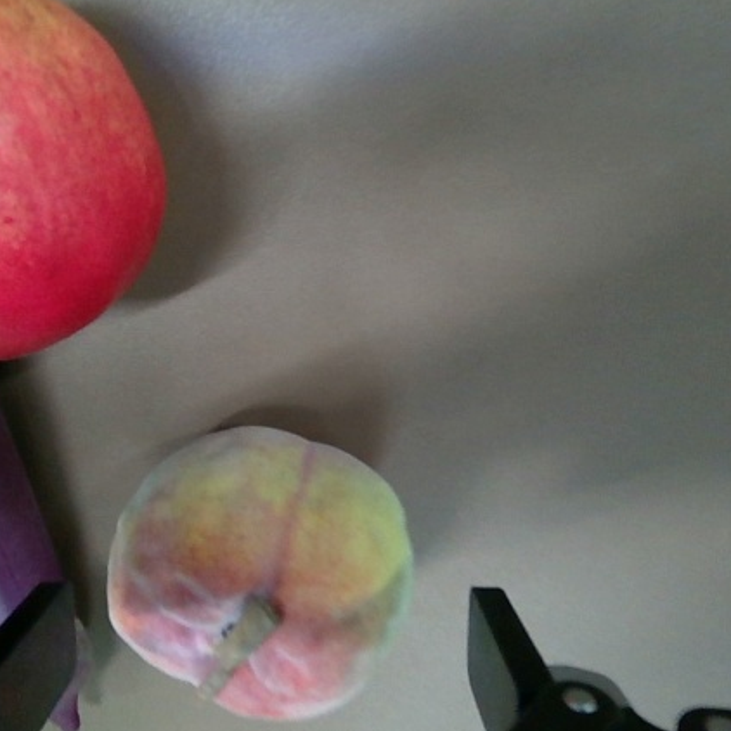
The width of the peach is 7.1 centimeters.
